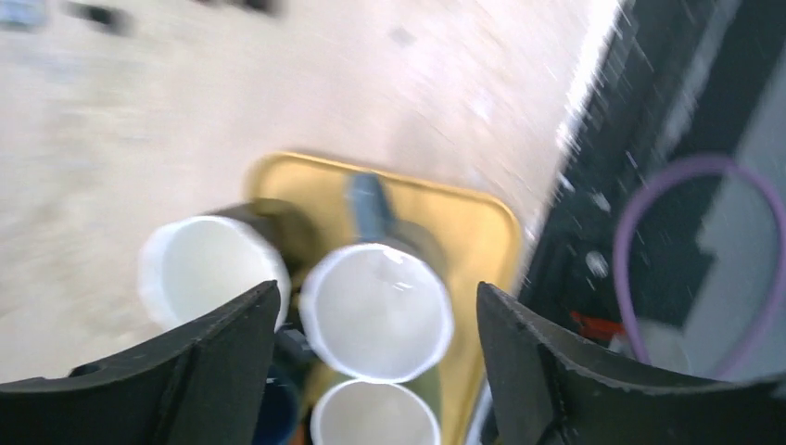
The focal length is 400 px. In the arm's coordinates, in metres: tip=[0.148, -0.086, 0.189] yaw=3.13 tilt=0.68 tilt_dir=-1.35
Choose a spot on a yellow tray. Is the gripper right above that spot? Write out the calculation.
Yellow tray: at (467, 218)
Spot straight below the gripper: (427, 217)
Error right in the picture ≈ 0.032 m
Error up in the picture ≈ 0.000 m
Picture right, in the arm's axes = (cos(yaw), sin(yaw)) = (cos(3.13), sin(3.13)) = (-1.000, 0.012)
Picture up, in the arm's axes = (-sin(yaw), cos(yaw)) = (-0.012, -1.000)
Move = error right × picture right + error up × picture up = 0.032 × (-1.000, 0.012) + 0.000 × (-0.012, -1.000) = (-0.032, 0.000) m
Target = tip + move = (0.148, -0.086) + (-0.032, 0.000) = (0.116, -0.086) m
Distance to move = √((-0.032)² + 0.000²) = 0.032 m
Lined up (within 0.02 m)? 0.032 ≥ 0.02, so no
